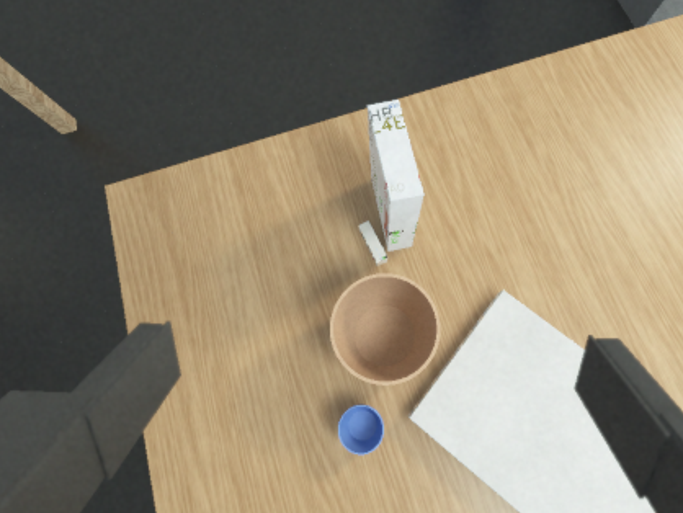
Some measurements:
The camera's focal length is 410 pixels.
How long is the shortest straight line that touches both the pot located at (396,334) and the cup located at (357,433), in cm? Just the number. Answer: 2.7
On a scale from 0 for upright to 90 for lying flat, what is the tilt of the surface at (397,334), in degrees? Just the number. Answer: 90
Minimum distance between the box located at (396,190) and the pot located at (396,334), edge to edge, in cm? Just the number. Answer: 4.9
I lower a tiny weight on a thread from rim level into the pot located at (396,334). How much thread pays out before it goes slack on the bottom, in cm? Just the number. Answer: 9.0
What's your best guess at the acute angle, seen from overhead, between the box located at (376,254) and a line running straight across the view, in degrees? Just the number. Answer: 66
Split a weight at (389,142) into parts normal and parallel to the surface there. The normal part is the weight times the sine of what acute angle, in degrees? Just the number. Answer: 90
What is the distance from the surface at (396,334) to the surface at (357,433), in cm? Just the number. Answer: 11.5
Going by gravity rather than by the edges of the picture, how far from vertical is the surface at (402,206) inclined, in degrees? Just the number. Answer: 1
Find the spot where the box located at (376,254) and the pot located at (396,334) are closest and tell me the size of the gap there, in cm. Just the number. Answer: 3.8
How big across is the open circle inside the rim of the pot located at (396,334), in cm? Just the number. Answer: 9.9
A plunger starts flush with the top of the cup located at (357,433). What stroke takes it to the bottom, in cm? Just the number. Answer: 3.5
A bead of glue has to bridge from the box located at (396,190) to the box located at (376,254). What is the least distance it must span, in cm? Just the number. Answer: 0.6
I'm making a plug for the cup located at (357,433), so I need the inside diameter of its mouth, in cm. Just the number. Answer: 4.4
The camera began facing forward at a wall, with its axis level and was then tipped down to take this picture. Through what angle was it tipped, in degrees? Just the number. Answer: 73
